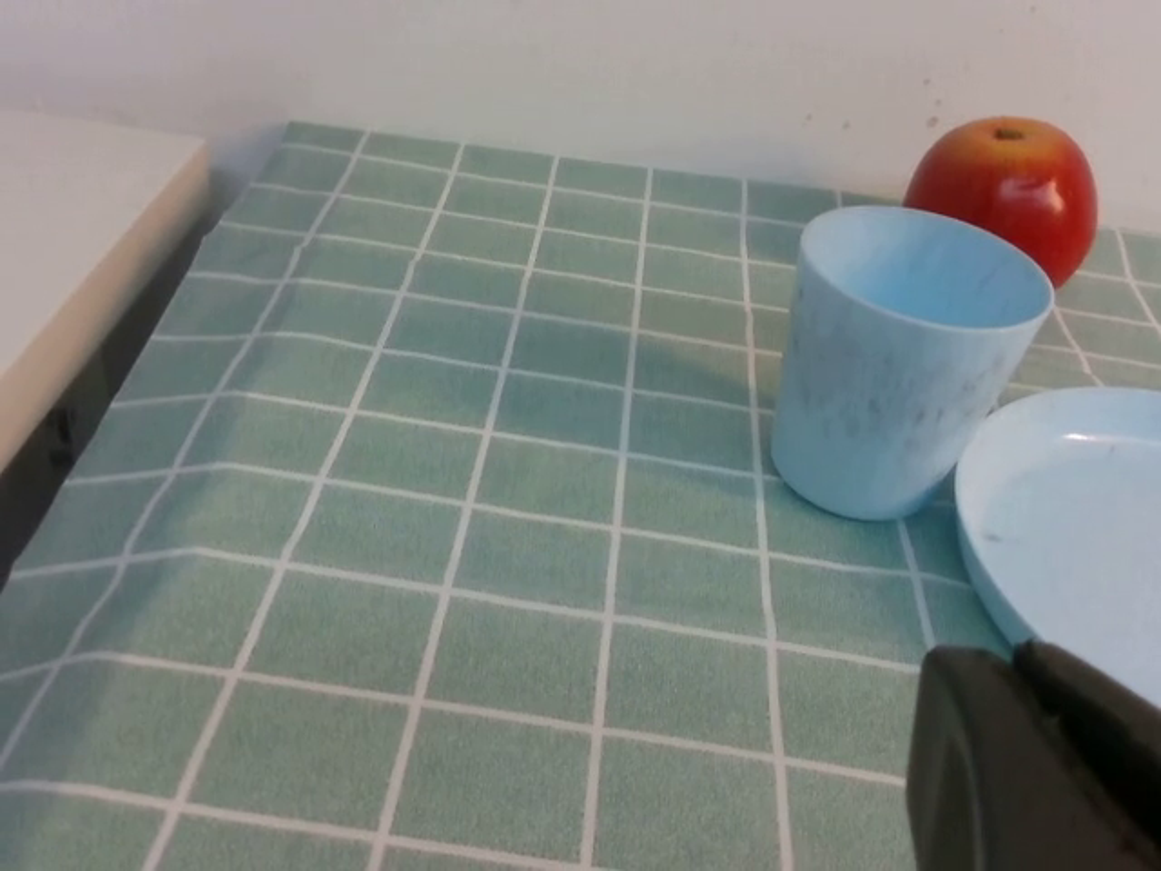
Between the white ledge at (x=73, y=254) and the cup at (x=902, y=365), the one more in the foreground is the cup.
The cup at (x=902, y=365) is roughly 0.07 meters across.
At full length, the cup at (x=902, y=365) measures close to 0.11 meters.
